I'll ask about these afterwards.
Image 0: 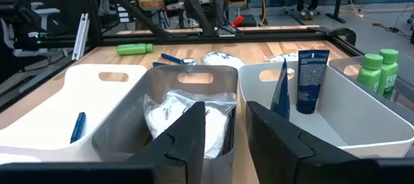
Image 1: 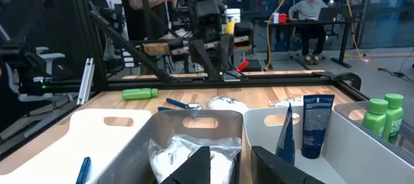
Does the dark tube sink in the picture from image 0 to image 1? yes
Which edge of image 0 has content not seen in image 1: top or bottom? bottom
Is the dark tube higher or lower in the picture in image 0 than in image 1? higher
